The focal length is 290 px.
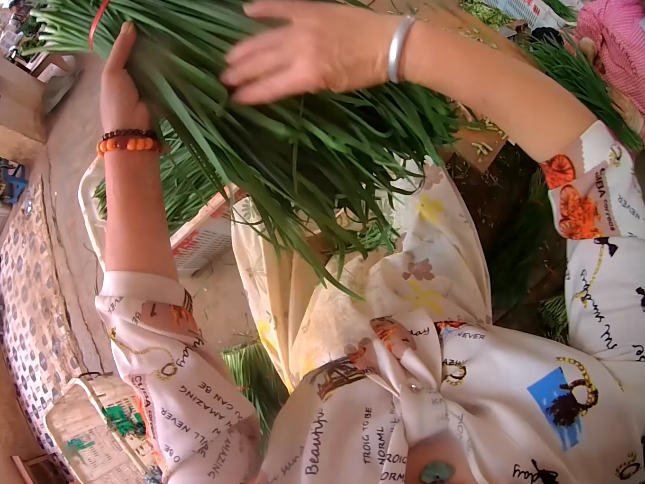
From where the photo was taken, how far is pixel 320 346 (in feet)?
1.199

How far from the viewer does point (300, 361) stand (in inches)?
15.65

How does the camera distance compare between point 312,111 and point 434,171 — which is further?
point 434,171

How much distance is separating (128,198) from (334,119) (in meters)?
0.186

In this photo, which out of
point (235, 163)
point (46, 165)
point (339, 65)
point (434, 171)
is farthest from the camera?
point (46, 165)

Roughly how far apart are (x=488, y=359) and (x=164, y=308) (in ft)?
0.822

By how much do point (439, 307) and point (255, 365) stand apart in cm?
68.1

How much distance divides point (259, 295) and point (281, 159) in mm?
300

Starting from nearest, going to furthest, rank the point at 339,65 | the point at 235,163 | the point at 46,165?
the point at 339,65 → the point at 235,163 → the point at 46,165

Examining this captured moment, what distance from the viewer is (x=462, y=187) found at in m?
0.935

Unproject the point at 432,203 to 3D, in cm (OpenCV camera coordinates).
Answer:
(17.6, -6.0, 43.7)

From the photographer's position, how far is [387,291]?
368mm

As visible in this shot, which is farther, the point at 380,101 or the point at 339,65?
the point at 380,101

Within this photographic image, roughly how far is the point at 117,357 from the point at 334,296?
0.291 m

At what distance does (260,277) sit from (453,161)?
763 millimetres

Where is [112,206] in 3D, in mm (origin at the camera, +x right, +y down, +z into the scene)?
(-168, -30, 188)

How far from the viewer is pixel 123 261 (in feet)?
0.640

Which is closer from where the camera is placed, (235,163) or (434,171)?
(235,163)

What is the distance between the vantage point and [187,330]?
212mm

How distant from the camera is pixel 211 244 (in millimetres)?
871

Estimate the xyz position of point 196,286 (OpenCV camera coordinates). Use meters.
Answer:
(-0.471, 0.168, 1.012)

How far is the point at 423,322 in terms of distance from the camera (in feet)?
0.850

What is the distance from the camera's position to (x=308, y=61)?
0.167 meters
